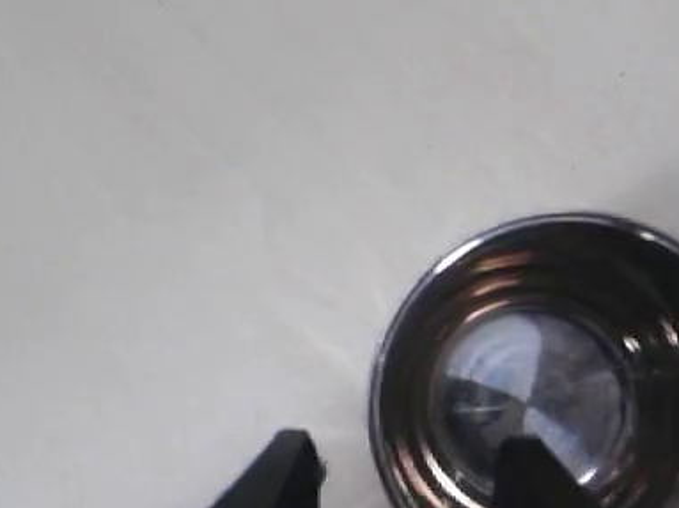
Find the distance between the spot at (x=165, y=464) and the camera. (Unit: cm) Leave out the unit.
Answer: 22.4
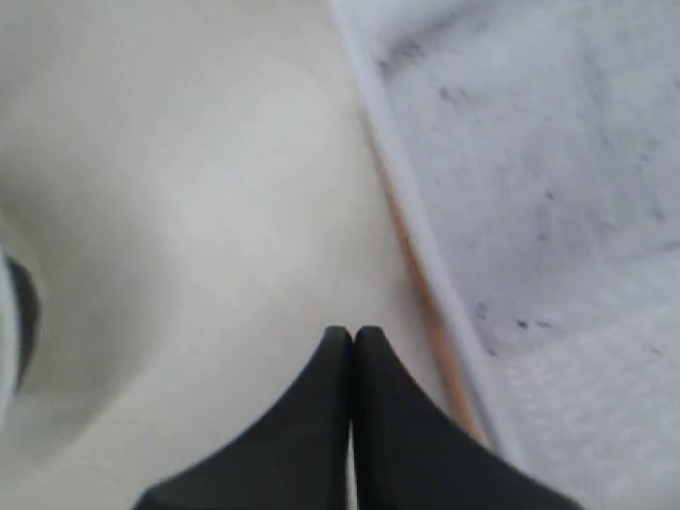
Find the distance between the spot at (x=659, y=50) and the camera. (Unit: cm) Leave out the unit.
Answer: 18.5
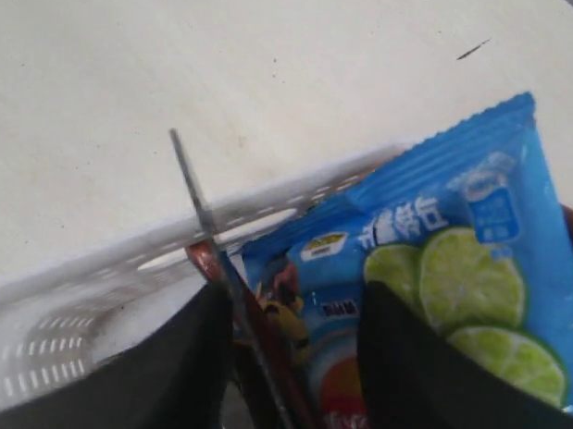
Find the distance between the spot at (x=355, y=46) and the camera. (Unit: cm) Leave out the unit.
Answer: 23.7
